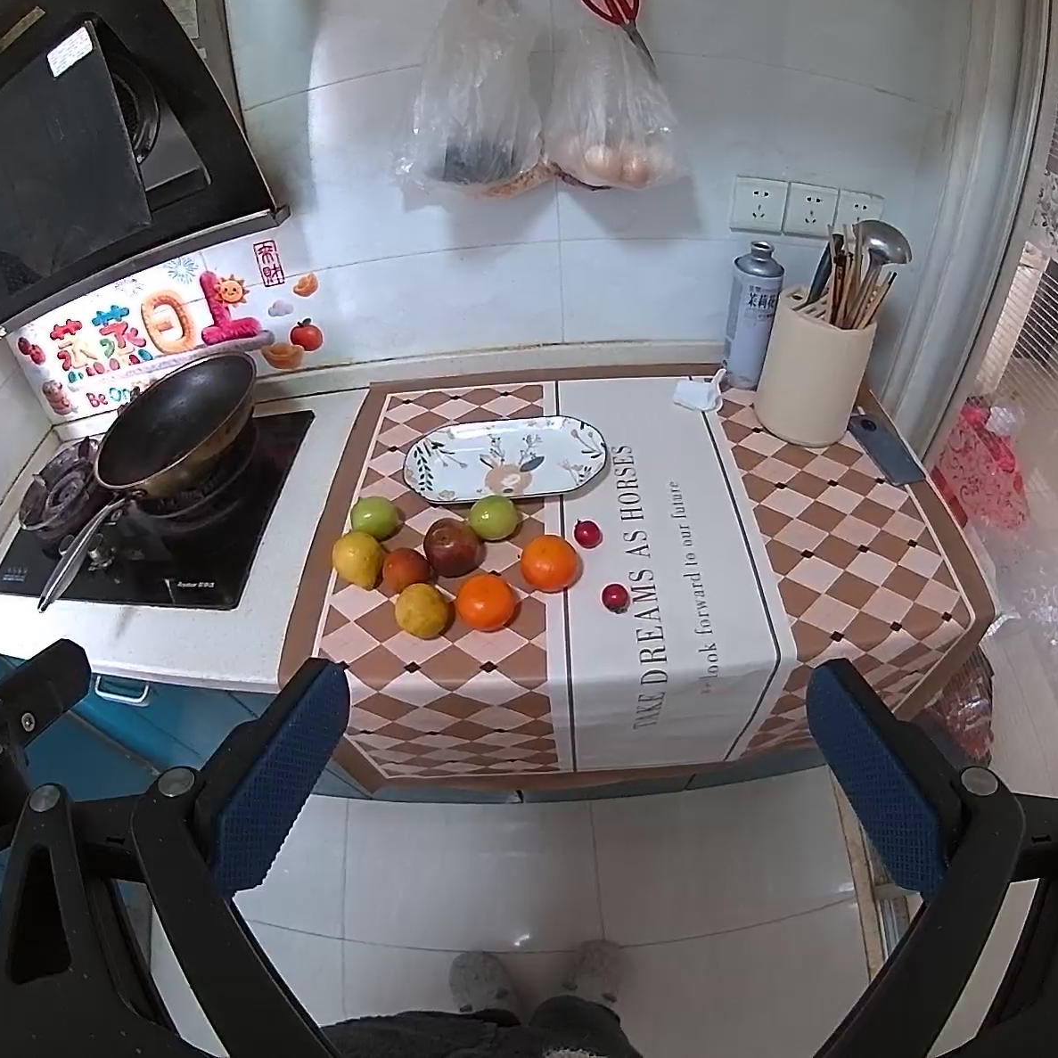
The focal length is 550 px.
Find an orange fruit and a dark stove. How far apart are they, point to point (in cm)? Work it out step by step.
Orange fruit: at (484, 601), depth ≈ 57.5 cm
Dark stove: at (187, 548), depth ≈ 67.2 cm
Offset across the image ≈ 48.7 cm
Depth offset = 67.2 - 57.5 = 9.7 cm
Straight-line distance = √(offset across the image² + depth offset²) = √(48.7² + 9.7²) = 49.7 cm
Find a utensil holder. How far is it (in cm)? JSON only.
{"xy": [816, 364], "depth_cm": 69.8}
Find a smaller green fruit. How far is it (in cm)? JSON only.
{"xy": [494, 516], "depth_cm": 65.5}
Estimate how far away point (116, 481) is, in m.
0.613
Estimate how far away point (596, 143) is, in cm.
58.5
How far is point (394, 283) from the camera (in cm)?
81.1
